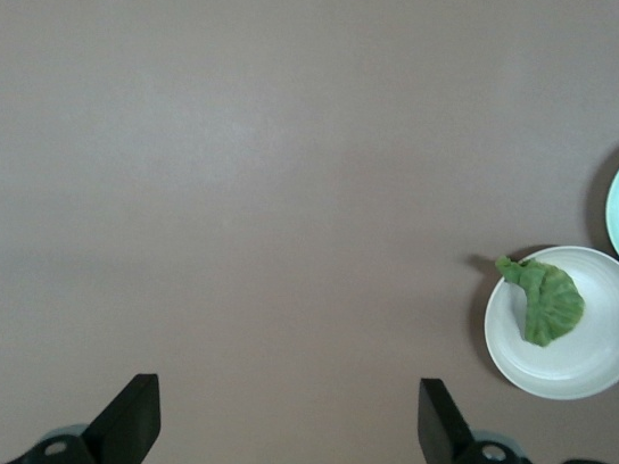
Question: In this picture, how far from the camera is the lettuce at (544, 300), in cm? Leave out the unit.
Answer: 54.9

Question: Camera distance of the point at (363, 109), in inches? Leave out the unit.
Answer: 22.1

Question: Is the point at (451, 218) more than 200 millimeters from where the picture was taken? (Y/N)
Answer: Y.

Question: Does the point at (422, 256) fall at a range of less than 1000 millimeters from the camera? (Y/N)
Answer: Y.

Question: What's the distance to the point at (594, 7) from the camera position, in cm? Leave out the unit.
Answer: 52.3

